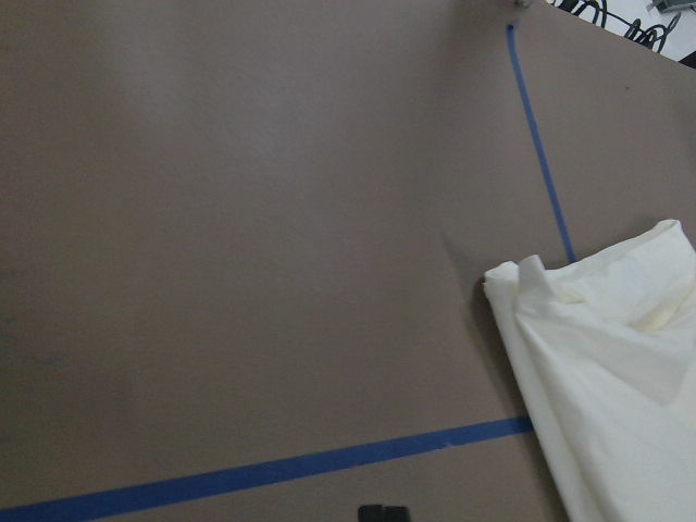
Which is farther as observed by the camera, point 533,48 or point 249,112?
point 533,48

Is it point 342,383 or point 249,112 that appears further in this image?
point 249,112

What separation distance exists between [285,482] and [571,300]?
25.9 centimetres

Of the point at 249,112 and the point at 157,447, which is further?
the point at 249,112

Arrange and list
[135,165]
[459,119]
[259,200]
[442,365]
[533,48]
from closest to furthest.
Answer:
[135,165] < [259,200] < [442,365] < [459,119] < [533,48]

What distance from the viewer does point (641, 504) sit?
35.0cm

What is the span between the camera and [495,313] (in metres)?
0.345

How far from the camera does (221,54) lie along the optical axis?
0.301m

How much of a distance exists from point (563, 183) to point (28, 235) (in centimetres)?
39.6

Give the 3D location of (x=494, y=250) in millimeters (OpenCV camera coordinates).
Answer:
(105, -10, 366)

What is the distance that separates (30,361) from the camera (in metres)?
0.207

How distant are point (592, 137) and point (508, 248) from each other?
19.6cm

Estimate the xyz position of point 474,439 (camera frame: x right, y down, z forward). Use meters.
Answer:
(0.076, 0.105, 0.303)

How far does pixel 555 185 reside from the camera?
43.1cm

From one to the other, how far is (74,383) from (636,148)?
54.7cm

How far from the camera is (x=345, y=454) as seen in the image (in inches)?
10.26

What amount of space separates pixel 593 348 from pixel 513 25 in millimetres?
308

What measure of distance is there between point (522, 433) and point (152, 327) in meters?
0.234

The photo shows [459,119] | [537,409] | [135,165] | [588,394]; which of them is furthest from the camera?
[459,119]

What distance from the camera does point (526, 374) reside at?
33.9cm

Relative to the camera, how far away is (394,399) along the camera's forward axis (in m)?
0.285

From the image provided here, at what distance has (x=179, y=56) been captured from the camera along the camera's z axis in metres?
0.287

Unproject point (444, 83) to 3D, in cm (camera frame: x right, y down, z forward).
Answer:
(7.5, -14.3, 39.9)
